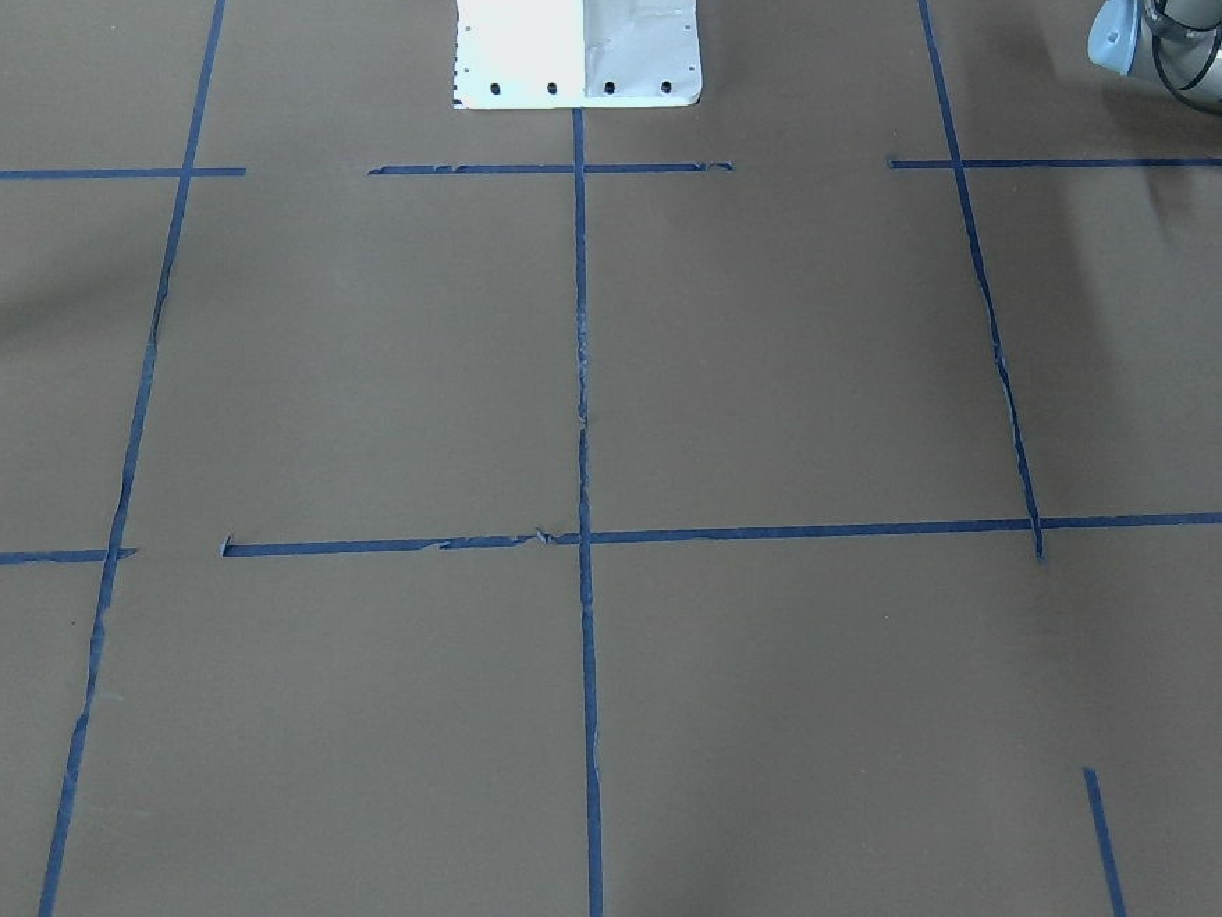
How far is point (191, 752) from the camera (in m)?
0.753
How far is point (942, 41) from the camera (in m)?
1.097
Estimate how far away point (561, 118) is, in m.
1.023
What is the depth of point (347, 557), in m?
0.826
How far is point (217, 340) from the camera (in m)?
0.901
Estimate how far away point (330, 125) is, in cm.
101.0
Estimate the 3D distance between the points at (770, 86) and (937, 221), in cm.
24.1
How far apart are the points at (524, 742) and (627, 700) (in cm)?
8.8
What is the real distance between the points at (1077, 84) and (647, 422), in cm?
63.8
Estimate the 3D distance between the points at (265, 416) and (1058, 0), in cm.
99.4
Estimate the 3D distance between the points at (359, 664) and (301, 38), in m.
0.696
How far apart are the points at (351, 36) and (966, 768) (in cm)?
96.3
